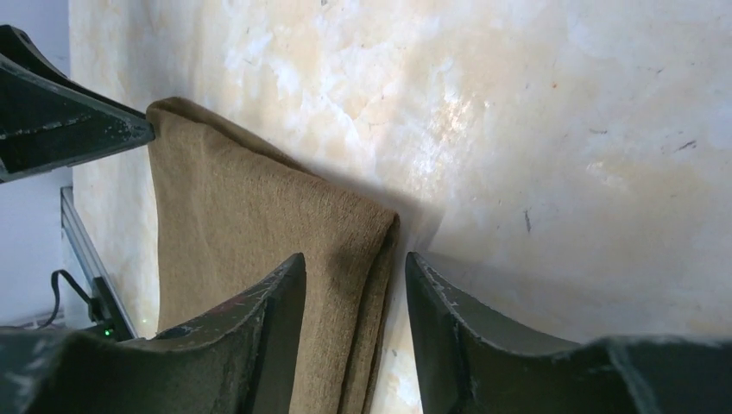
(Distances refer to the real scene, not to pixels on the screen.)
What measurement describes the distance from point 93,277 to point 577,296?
2.025 ft

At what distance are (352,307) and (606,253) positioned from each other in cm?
9.8

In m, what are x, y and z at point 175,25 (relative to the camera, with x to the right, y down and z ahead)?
(-0.138, -0.133, 0.267)

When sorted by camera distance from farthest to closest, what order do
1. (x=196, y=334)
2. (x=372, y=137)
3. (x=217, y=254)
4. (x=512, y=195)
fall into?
(x=217, y=254)
(x=372, y=137)
(x=512, y=195)
(x=196, y=334)

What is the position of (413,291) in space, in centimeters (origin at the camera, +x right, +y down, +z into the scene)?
(1.6, 2.7, 12.4)

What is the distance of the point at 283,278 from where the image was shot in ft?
0.366

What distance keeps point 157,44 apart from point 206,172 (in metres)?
0.142

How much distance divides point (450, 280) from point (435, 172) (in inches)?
1.63

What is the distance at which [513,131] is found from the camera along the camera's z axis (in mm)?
119

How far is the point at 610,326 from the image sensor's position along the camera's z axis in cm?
10.7

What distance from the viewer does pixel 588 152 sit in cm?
10.6

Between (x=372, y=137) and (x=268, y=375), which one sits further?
(x=372, y=137)

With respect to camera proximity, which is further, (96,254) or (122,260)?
(96,254)

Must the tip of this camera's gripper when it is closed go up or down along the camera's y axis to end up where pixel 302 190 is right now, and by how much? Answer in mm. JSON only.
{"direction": "up", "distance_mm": 29}

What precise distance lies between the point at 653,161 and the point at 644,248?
0.077 feet

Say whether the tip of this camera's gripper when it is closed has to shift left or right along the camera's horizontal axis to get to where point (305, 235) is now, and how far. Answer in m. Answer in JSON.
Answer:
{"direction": "left", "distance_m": 0.025}

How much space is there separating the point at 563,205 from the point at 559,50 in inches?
1.78

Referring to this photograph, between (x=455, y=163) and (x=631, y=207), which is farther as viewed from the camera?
(x=455, y=163)

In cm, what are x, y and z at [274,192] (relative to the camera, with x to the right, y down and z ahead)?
(-4.6, -0.8, 18.5)

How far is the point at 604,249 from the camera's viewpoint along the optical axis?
0.106 meters

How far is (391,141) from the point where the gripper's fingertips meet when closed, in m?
0.050

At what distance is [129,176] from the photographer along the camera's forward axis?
0.376 meters

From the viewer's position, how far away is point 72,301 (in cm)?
63.3

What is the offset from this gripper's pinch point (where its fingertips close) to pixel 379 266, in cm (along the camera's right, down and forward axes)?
(0.9, 0.3, 0.6)

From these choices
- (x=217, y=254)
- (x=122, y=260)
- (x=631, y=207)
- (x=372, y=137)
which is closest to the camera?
(x=631, y=207)

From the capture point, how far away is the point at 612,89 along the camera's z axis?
10.0 cm

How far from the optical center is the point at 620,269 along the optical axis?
104 mm
